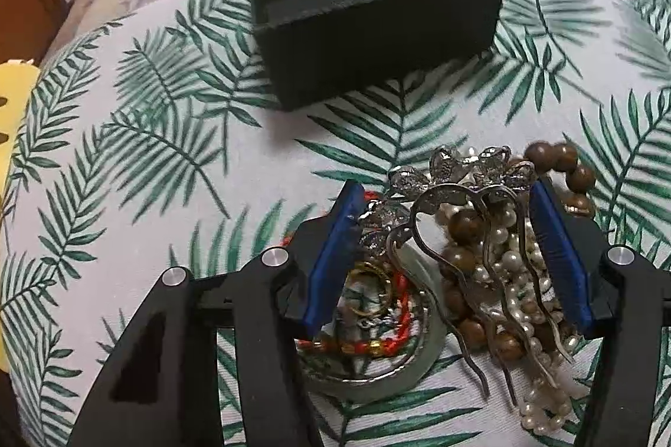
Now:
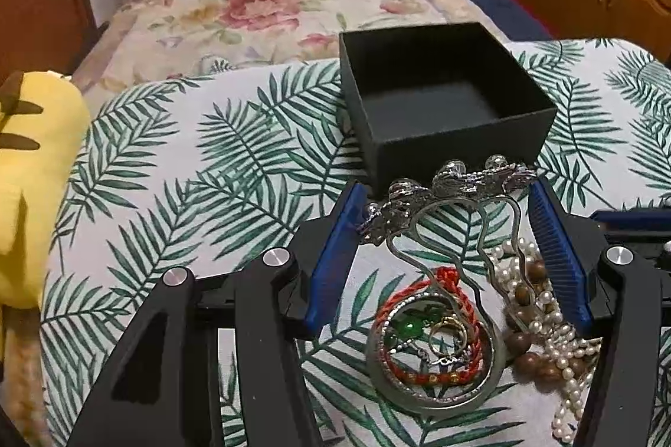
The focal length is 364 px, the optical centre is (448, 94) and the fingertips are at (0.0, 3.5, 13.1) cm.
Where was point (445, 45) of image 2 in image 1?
out of view
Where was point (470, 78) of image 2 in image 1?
out of view
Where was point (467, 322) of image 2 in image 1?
[391, 268]
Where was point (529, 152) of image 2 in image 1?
[480, 32]
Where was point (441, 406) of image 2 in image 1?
[362, 384]
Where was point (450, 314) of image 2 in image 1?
[370, 257]
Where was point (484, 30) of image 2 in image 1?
out of view
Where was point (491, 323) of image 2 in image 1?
[424, 268]
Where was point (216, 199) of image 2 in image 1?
[125, 138]
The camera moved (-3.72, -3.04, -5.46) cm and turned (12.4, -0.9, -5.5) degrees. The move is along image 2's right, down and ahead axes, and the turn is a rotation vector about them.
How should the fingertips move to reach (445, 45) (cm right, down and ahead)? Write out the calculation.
Same point in image 1: out of view, so can't triangulate
Depth ≈ 32.3 cm
Right of the camera = (x - centre x) × depth / focal length = (445 - 448) × 32.3 / 364 = -0.3 cm
Down from the camera = (y - centre y) × depth / focal length = (45 - 94) × 32.3 / 364 = -4.3 cm
From the fingertips = (right, down, depth) - fingertips = (-0.3, -4.3, 32.3) - (0.0, 3.5, 13.1) = (-0.3, -7.8, 19.2) cm
Would closing now pinch that exact spot? no
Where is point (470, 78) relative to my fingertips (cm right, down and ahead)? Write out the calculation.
Same point in image 1: out of view, so can't triangulate
Depth ≈ 34.0 cm
Right of the camera = (x - centre x) × depth / focal length = (470 - 448) × 34.0 / 364 = 2.1 cm
Down from the camera = (y - centre y) × depth / focal length = (78 - 94) × 34.0 / 364 = -1.5 cm
From the fingertips = (right, down, depth) - fingertips = (2.1, -1.5, 34.0) - (0.0, 3.5, 13.1) = (2.1, -5.0, 20.9) cm
Would closing now pinch that exact spot? no
